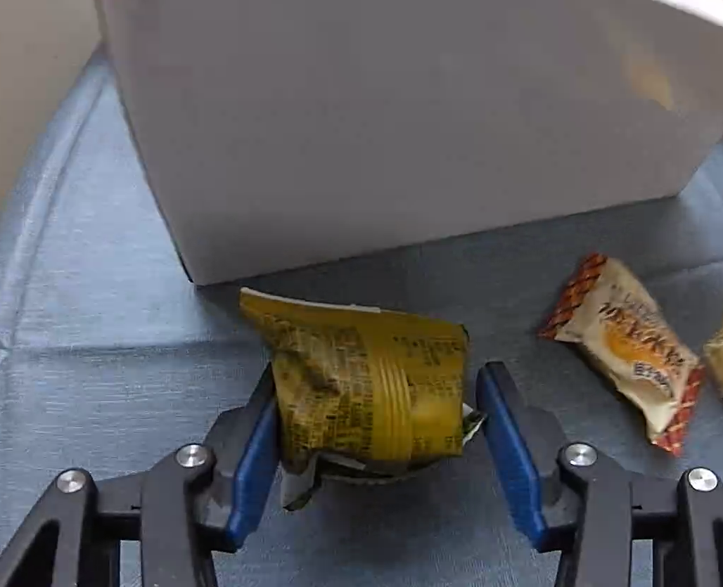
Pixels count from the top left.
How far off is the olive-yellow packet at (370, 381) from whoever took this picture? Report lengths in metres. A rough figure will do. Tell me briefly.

Roughly 0.10 meters.

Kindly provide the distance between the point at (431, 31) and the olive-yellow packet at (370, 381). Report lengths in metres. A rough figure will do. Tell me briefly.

Close to 0.09 meters.

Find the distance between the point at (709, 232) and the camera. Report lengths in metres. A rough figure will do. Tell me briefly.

Close to 0.20 meters.

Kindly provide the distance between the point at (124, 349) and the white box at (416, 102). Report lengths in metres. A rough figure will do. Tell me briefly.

roughly 0.13 meters

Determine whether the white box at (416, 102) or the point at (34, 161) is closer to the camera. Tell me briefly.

the white box at (416, 102)

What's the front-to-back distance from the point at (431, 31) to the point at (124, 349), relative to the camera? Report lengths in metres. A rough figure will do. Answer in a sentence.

The gap is 0.05 meters.

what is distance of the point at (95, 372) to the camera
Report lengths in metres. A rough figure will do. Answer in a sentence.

The depth is 0.14 meters.

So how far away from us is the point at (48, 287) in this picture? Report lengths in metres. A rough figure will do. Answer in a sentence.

Its depth is about 0.16 meters.

